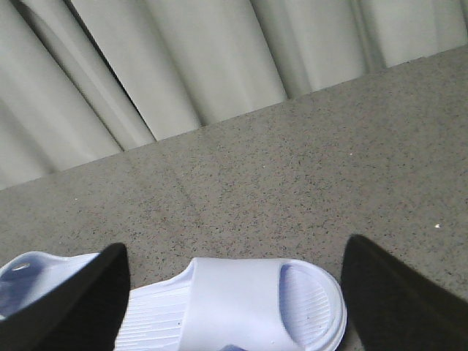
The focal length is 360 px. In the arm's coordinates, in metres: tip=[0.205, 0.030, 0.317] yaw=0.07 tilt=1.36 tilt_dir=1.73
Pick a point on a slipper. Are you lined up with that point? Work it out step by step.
Slipper: pixel (227, 305)
Where the gripper would land if lowered vertically: below the picture
Offset right in the picture ≈ -0.067 m
Offset up in the picture ≈ 0.100 m
Picture right, in the arm's axes = (cos(yaw), sin(yaw)) = (cos(0.07), sin(0.07)) = (0.998, 0.070)
Picture up, in the arm's axes = (-sin(yaw), cos(yaw)) = (-0.070, 0.998)
Move = offset right × picture right + offset up × picture up = -0.067 × (0.998, 0.070) + 0.100 × (-0.070, 0.998) = (-0.074, 0.095) m
Goal = tip + move = (0.205, 0.030) + (-0.074, 0.095) = (0.131, 0.125) m
Length of the move = √((-0.074)² + 0.095²) = 0.120 m
Lined up (within 0.02 m)? 0.120 ≥ 0.02, so no
